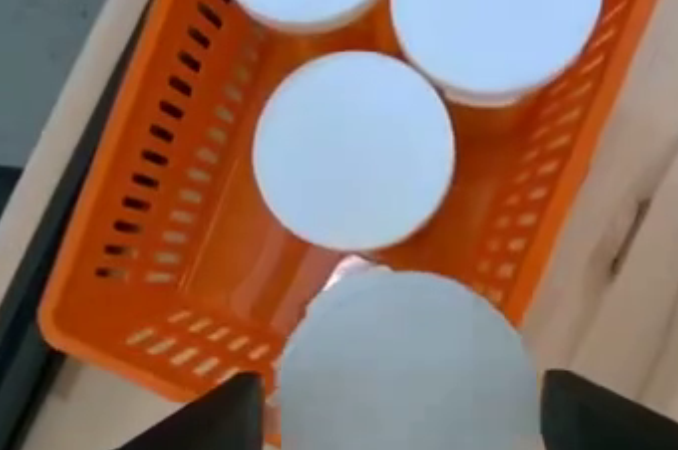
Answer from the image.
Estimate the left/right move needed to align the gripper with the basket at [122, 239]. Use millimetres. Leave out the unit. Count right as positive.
-72
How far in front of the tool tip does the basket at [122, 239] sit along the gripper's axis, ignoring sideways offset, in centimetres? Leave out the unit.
7.1
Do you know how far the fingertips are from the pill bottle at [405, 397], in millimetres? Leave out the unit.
12
